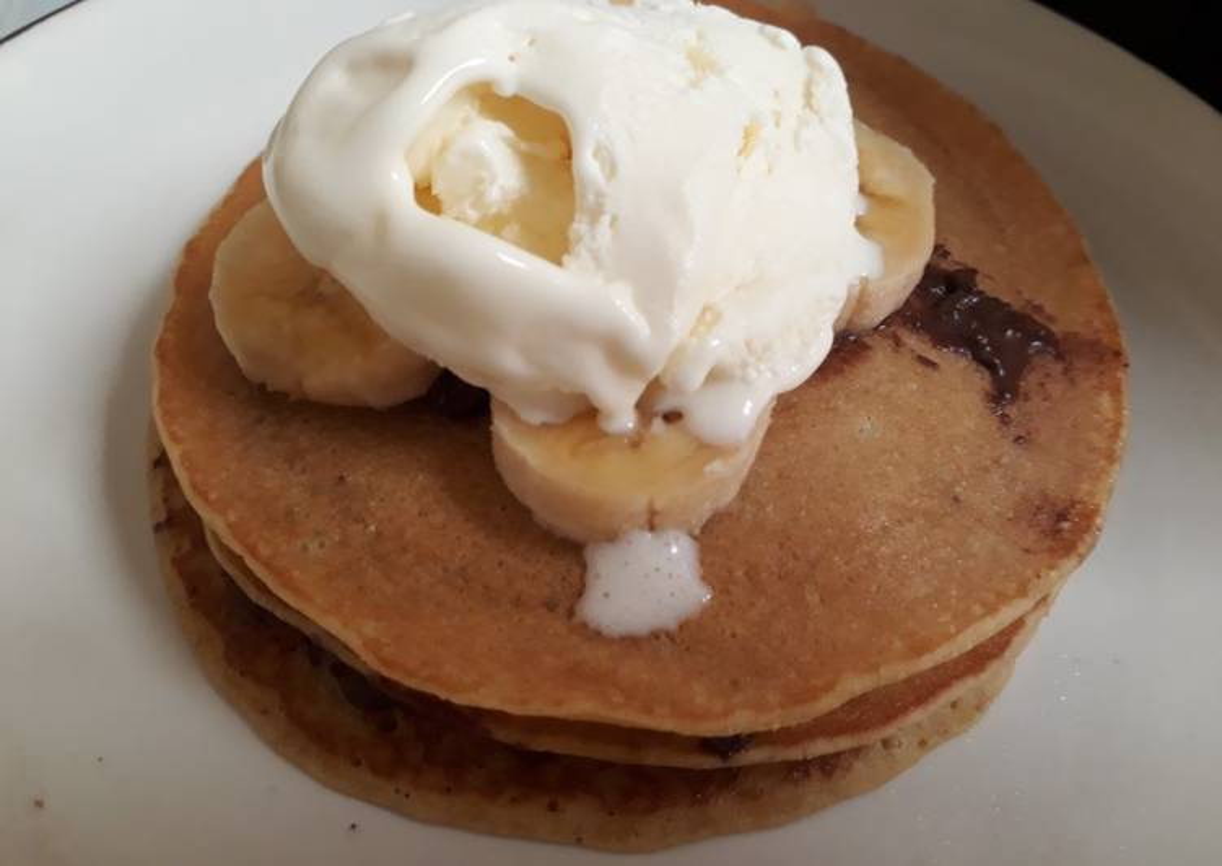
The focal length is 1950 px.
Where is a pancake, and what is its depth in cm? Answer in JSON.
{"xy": [477, 762], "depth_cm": 23.4}
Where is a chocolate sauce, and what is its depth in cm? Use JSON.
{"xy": [975, 324], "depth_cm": 24.8}
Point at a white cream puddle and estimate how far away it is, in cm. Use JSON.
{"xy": [641, 583], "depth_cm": 22.1}
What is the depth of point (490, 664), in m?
0.215
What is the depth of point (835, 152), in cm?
23.3
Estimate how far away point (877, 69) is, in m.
0.288
